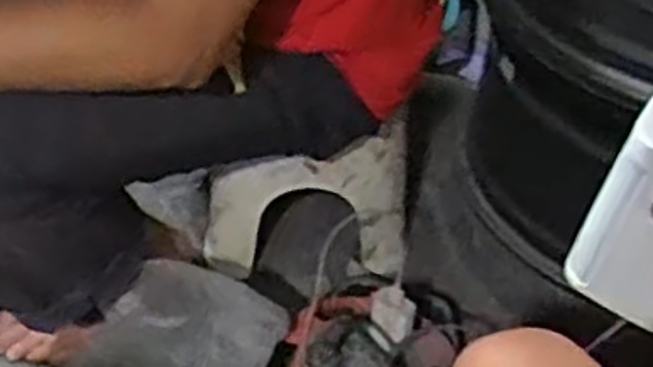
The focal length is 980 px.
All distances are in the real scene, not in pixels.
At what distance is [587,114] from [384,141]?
20.9cm

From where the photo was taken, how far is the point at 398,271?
44.44 inches

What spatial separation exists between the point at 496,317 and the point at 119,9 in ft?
1.936

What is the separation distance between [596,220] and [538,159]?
1.309 feet

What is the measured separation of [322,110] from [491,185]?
1.214ft

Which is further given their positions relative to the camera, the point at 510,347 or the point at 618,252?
the point at 618,252

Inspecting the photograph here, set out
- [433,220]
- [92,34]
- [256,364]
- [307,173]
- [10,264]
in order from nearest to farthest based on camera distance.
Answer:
[92,34]
[10,264]
[256,364]
[307,173]
[433,220]

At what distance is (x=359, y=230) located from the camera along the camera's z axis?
110.8 centimetres

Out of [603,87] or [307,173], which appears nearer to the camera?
[603,87]

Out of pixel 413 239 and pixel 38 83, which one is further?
pixel 413 239

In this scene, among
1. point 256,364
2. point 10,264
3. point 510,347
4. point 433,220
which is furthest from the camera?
point 433,220

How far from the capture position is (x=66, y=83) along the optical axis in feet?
2.361

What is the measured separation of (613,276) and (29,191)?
1.452 ft

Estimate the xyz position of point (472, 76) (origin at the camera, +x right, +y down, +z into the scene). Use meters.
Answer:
(0.212, -0.154, 1.408)

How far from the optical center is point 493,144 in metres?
1.178

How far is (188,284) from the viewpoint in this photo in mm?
952

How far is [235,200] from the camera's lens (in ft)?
3.569

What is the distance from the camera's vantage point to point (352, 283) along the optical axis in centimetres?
103.6

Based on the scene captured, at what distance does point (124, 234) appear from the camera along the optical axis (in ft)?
3.137

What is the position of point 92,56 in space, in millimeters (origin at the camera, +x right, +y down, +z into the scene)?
(-168, -91, 706)

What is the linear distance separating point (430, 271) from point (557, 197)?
0.547 feet

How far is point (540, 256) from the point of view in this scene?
1.126 meters

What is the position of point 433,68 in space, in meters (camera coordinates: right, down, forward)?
(0.155, -0.166, 1.407)
